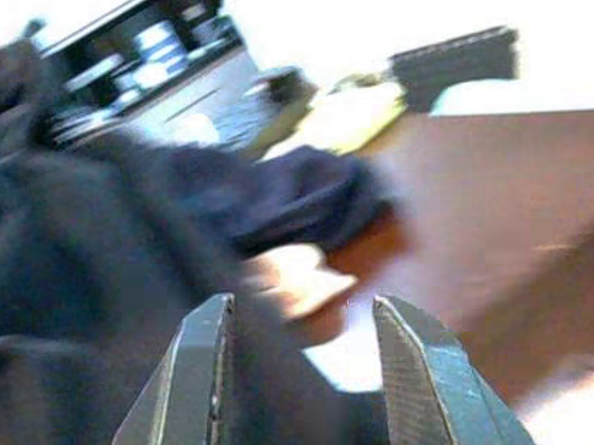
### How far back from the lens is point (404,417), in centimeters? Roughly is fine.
9 cm or so.

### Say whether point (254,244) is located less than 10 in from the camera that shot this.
No.

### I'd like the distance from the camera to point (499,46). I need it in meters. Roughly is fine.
The camera is 1.10 m from point (499,46).

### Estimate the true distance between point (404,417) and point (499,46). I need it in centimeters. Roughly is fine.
~112 cm

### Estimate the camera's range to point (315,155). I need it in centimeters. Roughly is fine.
Roughly 41 cm from the viewpoint.

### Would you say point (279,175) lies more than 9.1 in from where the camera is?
Yes.

